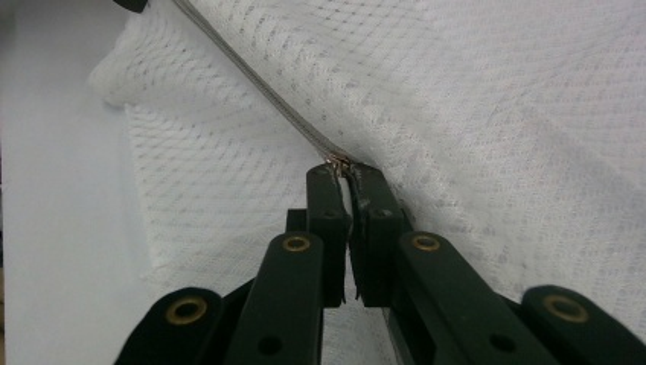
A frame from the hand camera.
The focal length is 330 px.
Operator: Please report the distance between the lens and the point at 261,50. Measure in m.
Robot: The camera is 0.10 m from the point at 261,50.
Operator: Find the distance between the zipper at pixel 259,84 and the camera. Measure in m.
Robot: Depth: 0.12 m.
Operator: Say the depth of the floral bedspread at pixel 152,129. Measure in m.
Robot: I don't see the floral bedspread anywhere in the frame.
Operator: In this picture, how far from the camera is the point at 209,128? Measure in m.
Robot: Depth: 0.15 m.
